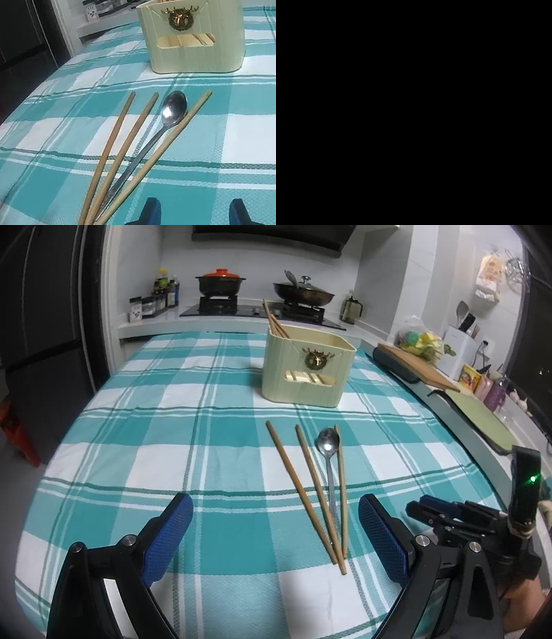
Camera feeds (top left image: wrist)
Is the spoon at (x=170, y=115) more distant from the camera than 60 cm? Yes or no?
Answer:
No.
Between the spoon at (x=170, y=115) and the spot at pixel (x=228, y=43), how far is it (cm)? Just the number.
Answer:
15
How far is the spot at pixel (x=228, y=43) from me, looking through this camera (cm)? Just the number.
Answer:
30
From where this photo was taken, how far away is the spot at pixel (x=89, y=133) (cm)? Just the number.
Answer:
30
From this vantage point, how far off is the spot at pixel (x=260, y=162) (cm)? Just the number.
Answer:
17
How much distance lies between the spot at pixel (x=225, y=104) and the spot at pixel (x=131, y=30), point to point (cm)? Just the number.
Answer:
61
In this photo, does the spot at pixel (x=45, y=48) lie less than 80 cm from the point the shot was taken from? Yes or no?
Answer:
No.
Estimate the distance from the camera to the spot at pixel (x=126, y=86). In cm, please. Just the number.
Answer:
39
